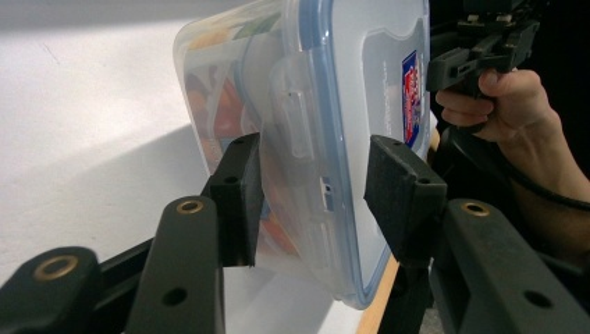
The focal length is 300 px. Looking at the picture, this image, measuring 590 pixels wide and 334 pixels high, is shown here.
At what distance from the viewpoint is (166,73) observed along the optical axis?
0.178 metres

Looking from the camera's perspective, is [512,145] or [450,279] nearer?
[450,279]

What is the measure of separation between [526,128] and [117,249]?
37.7 cm

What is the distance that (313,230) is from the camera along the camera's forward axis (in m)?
0.123

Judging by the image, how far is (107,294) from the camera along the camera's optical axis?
64 mm

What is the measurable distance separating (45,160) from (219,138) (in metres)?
0.069

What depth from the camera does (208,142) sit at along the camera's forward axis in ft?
0.501

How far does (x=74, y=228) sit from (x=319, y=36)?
0.371 feet

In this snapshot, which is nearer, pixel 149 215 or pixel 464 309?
pixel 464 309

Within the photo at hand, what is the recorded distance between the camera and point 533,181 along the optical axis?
1.132ft

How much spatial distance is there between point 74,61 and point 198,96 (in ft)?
0.206

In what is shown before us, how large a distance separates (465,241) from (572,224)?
39.3 centimetres

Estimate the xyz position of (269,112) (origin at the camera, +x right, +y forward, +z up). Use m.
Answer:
(-0.010, 0.113, 0.021)

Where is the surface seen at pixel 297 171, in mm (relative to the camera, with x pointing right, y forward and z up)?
(1, 115, -2)

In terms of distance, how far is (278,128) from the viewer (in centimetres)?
11.2

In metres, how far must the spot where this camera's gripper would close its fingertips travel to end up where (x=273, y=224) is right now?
0.047

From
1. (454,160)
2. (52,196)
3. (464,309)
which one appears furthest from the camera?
(454,160)

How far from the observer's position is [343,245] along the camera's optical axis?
0.117 metres

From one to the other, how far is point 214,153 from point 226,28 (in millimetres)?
59

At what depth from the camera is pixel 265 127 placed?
0.390 ft

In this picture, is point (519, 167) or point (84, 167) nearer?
point (84, 167)

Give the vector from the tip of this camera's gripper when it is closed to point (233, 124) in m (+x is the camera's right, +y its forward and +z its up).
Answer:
(-0.038, 0.024, 0.021)

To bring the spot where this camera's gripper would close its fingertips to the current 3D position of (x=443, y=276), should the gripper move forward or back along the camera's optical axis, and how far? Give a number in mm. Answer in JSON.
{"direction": "back", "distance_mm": 34}

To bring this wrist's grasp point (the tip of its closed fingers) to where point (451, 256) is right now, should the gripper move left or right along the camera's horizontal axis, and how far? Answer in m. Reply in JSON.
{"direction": "right", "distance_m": 0.029}

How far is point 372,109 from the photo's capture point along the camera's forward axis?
0.157 m

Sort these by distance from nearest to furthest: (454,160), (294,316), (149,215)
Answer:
(149,215) < (294,316) < (454,160)

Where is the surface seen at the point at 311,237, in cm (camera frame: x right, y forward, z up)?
(0.7, 12.7, -2.9)
